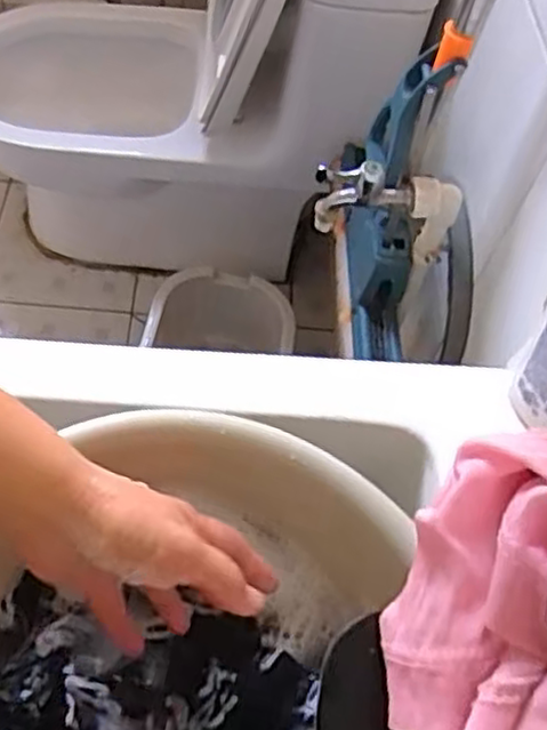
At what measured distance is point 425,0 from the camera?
0.842 meters

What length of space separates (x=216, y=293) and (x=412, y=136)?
598mm

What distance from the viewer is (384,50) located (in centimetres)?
92.7

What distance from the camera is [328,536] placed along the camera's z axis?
51.3 centimetres

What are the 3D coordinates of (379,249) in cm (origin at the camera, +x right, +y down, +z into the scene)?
(11.1, -13.0, 82.2)

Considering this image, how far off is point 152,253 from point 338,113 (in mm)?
517

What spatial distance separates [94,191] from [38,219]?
0.955 ft

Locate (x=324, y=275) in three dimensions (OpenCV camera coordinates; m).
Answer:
(0.101, -0.195, 1.581)

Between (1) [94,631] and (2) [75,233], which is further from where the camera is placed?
(2) [75,233]

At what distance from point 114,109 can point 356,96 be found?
52.6 centimetres

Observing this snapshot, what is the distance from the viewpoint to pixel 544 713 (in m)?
0.189

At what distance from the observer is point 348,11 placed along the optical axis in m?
0.876

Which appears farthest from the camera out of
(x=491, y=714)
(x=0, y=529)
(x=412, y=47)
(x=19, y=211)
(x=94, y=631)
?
(x=19, y=211)

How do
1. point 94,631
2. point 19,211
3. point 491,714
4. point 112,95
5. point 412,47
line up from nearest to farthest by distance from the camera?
point 491,714 → point 94,631 → point 412,47 → point 112,95 → point 19,211

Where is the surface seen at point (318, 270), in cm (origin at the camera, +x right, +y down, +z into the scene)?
(8.7, -20.6, 157.7)

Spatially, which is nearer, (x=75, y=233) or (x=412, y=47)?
(x=412, y=47)

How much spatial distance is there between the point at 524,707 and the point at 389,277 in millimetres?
683

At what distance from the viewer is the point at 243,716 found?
0.476 metres

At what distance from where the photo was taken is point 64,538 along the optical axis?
361mm

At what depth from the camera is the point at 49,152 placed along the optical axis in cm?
112.7

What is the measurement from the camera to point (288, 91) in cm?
105.9

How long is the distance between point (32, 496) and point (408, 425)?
0.250 m
